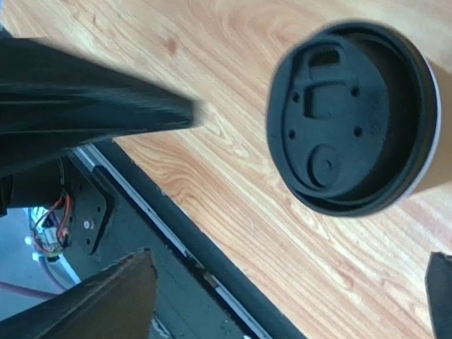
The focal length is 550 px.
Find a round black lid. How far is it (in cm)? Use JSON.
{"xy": [352, 104], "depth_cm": 23.1}
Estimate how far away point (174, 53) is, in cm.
47.4
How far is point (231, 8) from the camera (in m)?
0.427
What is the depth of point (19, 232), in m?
0.665
